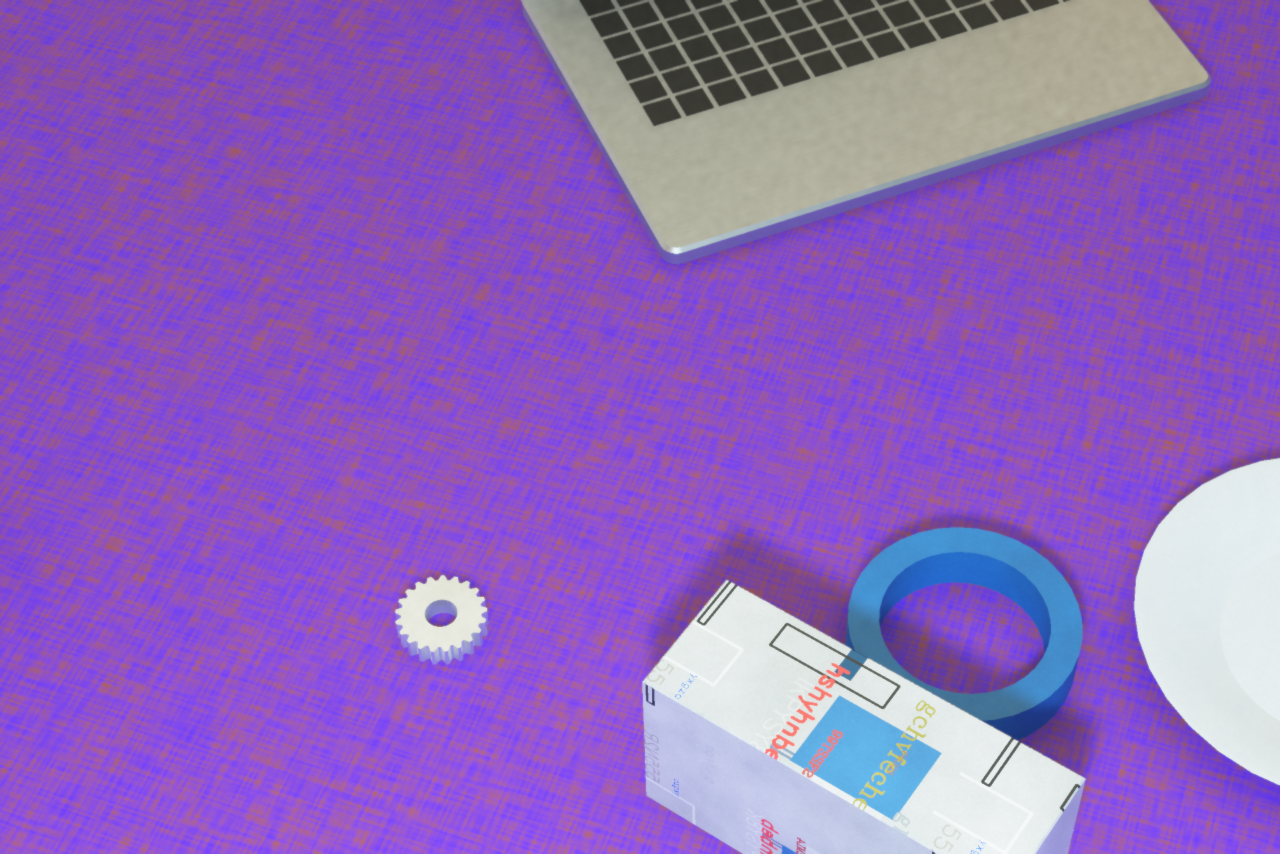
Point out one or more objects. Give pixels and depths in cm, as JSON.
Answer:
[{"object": "gear", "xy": [446, 636], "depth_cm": 109.4}]

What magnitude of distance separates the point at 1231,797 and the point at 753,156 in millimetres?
429

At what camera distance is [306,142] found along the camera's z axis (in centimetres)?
131.0

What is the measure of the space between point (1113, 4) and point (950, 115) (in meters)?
0.130

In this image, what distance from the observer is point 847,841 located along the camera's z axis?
3.176ft

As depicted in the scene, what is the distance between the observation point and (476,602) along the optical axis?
1106 mm

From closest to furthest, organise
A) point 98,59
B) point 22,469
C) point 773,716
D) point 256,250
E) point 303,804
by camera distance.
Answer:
point 773,716 → point 303,804 → point 22,469 → point 256,250 → point 98,59

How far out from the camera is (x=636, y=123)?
1.297m

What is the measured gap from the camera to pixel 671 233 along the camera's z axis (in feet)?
4.087

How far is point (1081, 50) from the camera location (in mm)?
1325

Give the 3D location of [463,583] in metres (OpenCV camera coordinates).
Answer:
(-0.081, 0.072, 1.112)

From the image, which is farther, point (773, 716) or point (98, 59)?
point (98, 59)

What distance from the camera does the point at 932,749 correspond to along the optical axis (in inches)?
37.73

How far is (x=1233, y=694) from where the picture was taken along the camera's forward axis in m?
1.071

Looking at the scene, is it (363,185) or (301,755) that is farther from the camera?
(363,185)

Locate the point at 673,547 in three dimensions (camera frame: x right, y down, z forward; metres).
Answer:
(0.016, 0.056, 1.136)

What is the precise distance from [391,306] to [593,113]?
162mm

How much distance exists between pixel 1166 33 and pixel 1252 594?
0.369m
